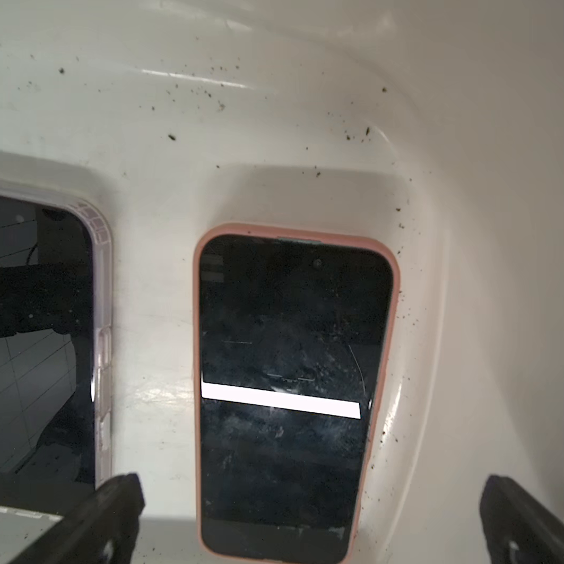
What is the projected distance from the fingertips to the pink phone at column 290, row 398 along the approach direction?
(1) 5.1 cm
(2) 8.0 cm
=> 1
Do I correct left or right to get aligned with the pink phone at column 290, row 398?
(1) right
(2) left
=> 2
